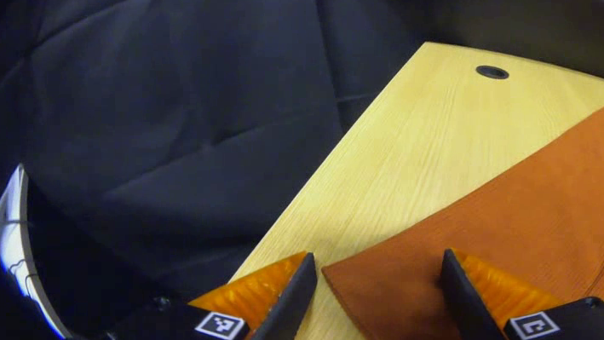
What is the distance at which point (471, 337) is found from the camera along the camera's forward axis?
0.08m

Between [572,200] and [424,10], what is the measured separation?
0.47m

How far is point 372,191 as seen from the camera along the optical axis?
192 mm

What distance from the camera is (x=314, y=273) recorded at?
0.15 m

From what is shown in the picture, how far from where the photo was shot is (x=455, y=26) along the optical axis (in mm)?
390

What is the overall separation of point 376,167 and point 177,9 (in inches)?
17.16

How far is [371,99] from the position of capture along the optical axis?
0.56m

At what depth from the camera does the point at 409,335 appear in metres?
0.11

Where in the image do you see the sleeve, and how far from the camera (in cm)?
(524, 231), 13.1 cm

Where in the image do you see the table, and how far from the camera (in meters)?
(405, 154), 0.214 meters

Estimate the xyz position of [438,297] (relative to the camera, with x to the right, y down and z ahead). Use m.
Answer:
(0.067, 0.082, 0.120)

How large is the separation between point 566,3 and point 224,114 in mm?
655

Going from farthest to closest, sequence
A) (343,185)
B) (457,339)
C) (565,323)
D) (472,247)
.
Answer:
(343,185)
(472,247)
(457,339)
(565,323)

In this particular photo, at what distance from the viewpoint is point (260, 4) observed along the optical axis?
1.288 feet

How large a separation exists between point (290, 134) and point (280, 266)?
16.75 inches

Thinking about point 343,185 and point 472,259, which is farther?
point 343,185

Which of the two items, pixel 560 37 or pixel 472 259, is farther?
pixel 560 37

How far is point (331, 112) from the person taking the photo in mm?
544

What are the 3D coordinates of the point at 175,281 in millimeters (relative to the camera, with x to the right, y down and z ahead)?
(-382, 347, 651)
